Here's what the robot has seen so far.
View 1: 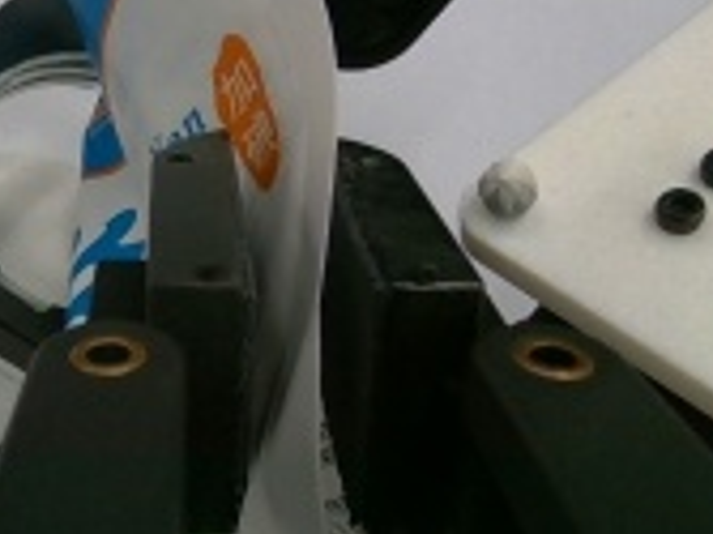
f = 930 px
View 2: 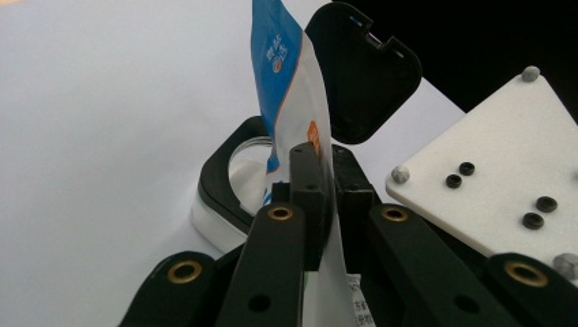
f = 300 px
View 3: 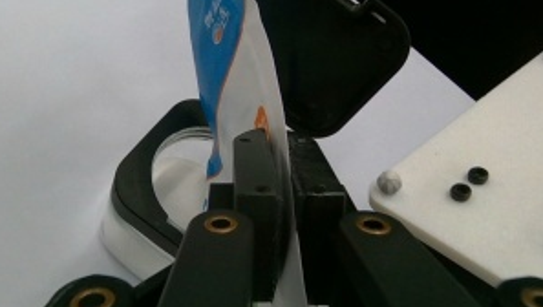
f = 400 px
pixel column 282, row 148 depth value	9.8 cm.
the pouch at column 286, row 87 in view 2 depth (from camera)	13.4 cm.
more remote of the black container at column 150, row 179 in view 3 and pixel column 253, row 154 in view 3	The black container at column 150, row 179 in view 3.
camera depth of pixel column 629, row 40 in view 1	42.1 cm.
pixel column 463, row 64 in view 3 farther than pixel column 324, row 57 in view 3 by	56.9 cm.
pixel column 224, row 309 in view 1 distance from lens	8.0 cm.
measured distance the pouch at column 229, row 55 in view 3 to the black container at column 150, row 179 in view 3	6.9 cm.
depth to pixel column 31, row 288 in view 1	15.6 cm.
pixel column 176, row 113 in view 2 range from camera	27.5 cm.
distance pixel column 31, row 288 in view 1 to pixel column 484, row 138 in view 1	22.7 cm.
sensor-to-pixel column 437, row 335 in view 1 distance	8.3 cm.
